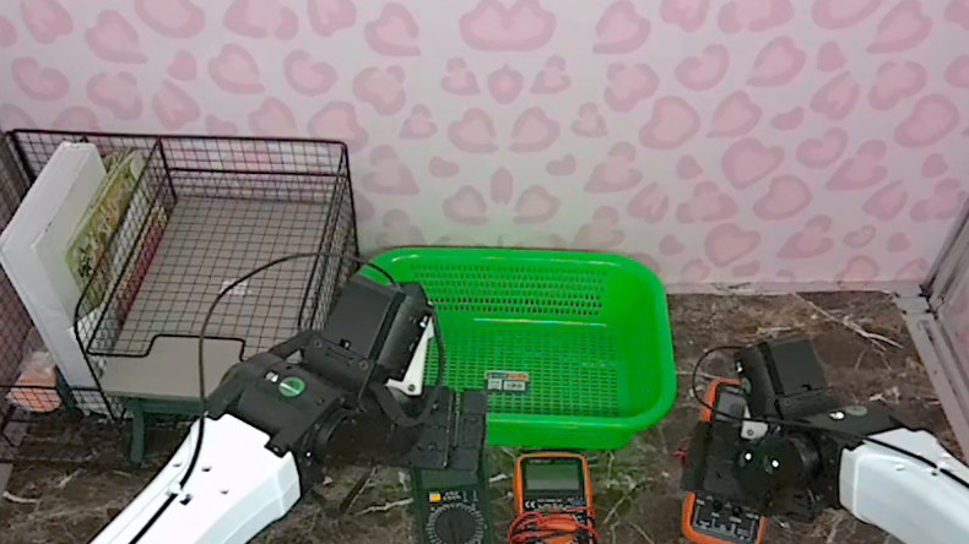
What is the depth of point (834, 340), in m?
1.189
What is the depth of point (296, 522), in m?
1.013
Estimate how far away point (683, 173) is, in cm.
113.0
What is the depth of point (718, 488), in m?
0.838
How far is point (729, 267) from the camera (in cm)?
125.0
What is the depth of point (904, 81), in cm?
103.3
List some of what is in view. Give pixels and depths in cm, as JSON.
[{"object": "black wire mesh rack", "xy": [128, 267], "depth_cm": 98.1}]
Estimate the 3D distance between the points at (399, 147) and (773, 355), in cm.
54.9
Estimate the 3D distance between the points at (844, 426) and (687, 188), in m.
0.555
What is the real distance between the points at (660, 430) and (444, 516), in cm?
28.8
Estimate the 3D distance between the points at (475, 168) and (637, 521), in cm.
46.3
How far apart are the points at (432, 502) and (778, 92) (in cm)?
60.8
